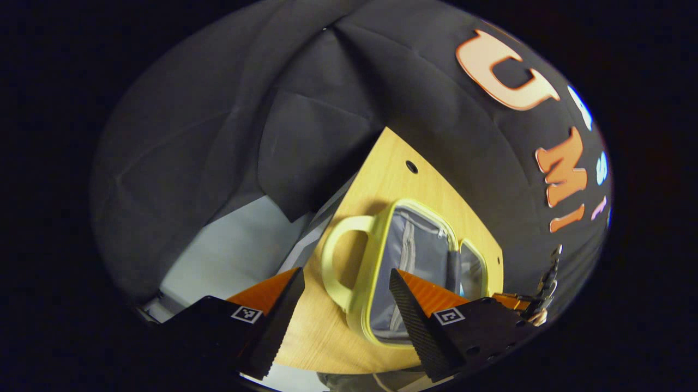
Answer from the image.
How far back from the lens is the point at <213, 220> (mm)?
781 millimetres
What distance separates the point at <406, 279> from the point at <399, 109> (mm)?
585 millimetres
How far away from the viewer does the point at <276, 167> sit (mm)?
712 millimetres
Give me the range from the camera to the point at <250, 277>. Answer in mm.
779 millimetres
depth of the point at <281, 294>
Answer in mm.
92 millimetres
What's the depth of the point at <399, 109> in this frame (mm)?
503 millimetres
